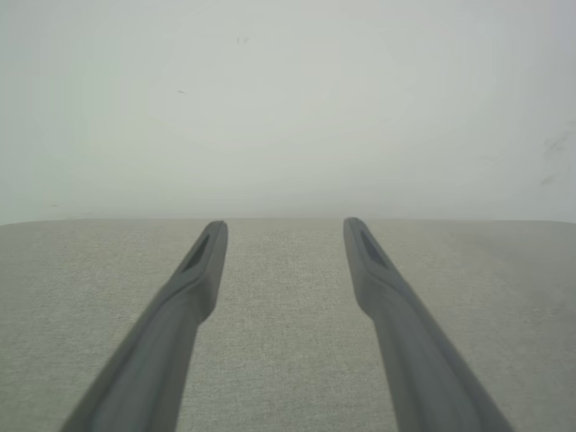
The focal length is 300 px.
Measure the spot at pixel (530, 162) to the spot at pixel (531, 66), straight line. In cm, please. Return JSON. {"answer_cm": 22.2}
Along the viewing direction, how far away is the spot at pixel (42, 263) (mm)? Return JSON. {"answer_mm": 343}
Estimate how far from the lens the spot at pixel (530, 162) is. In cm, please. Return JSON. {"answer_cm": 66.5}
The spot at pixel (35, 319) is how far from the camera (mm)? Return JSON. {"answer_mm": 271}
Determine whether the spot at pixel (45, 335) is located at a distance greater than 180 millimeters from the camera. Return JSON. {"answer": true}
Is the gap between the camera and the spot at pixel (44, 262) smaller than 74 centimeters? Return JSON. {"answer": true}
